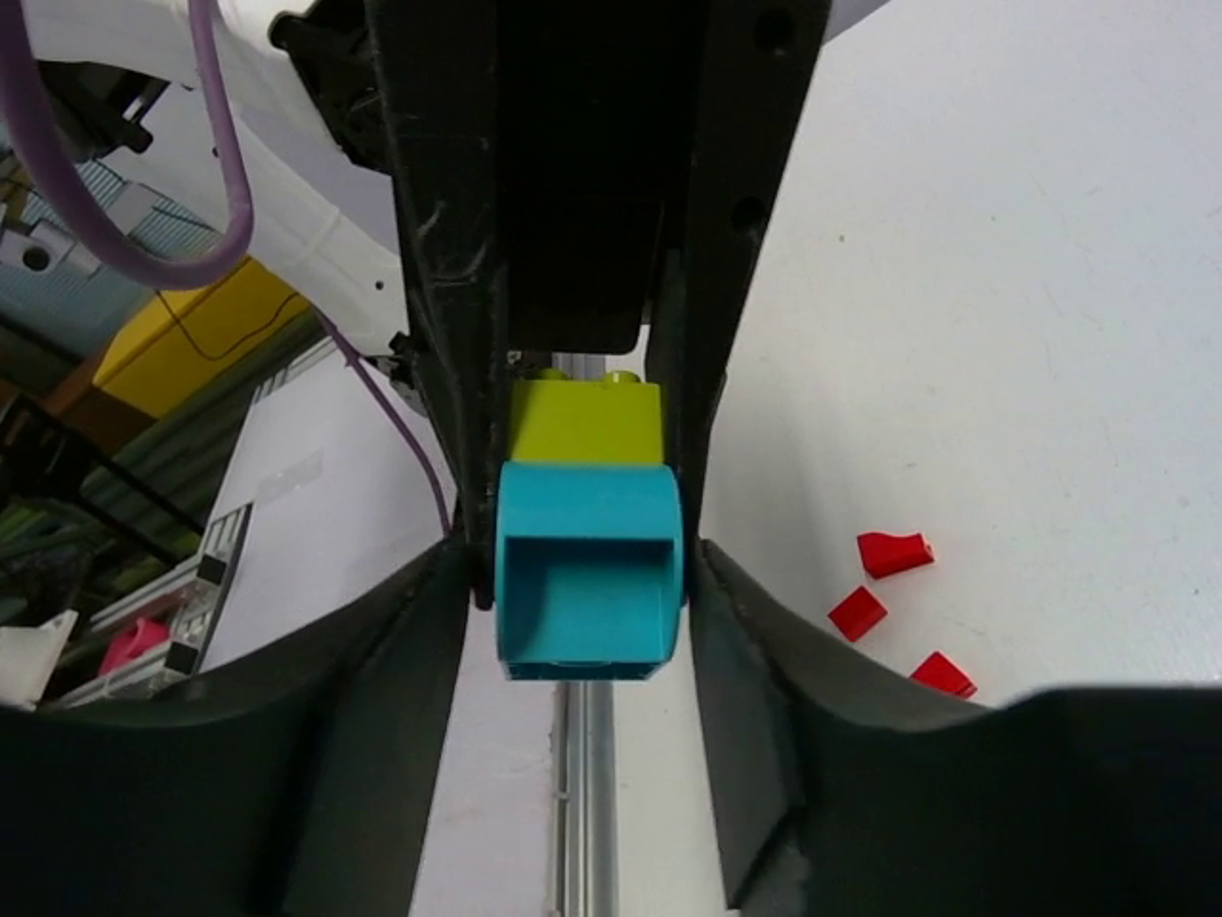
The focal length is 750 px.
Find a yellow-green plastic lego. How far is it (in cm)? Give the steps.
Location: (566, 421)
Endpoints: (512, 419), (661, 419)
Apparent size = 661 - 512 = 149 px
Physical size ≈ 3.1 cm
Depth = focal length * physical size / apparent size = 750 * 3.1 / 149 = 15.6 cm
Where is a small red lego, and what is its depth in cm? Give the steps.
Location: (888, 554)
Endpoints: (862, 558), (924, 539)
Apparent size = sqrt((924 - 862)^2 + (558 - 539)^2) = 65 px
Physical size ≈ 3.1 cm
Depth = focal length * physical size / apparent size = 750 * 3.1 / 65 = 35.8 cm
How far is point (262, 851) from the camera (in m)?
0.065
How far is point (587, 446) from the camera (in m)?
0.151
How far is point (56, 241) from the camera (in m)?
0.783
